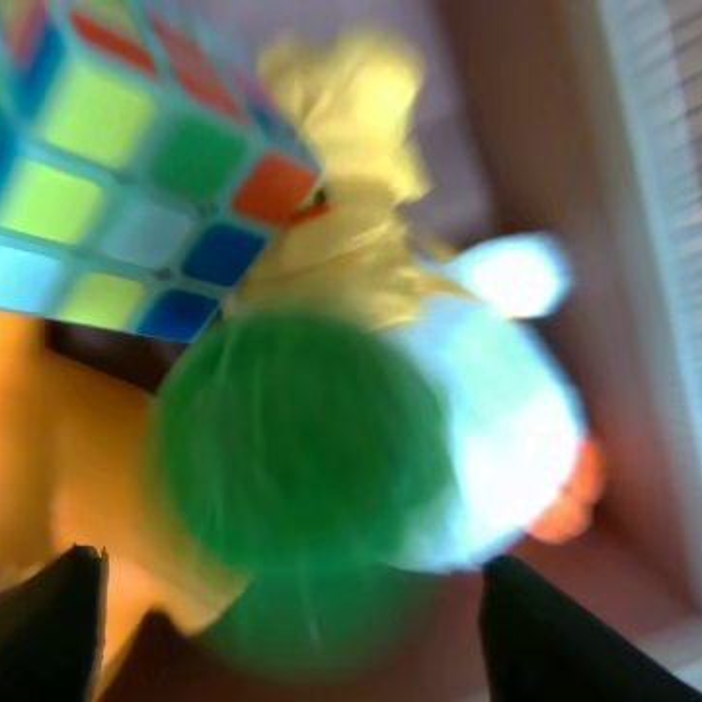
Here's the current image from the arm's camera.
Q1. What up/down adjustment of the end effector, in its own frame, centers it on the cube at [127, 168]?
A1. For the arm to point straight at the cube at [127, 168], its up/down shift in the gripper's frame is 52 mm up.

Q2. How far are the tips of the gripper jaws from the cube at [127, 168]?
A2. The fingertips are 75 mm from the cube at [127, 168].

